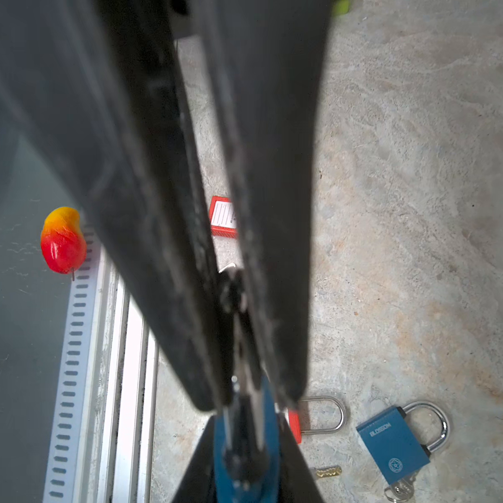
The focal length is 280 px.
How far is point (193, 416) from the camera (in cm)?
30.0
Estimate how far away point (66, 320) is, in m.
0.361
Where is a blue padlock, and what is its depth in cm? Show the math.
Pixel: (398, 453)
Opposite edges: (376, 463), (448, 431)
Span in pixels = √((448 − 376)² + (463 − 431)²) = 79 px
True span ≈ 6.6 cm
Depth = focal length × true span ÷ span in pixels = 280 × 6.6 ÷ 79 = 23.4 cm
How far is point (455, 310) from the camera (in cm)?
25.7
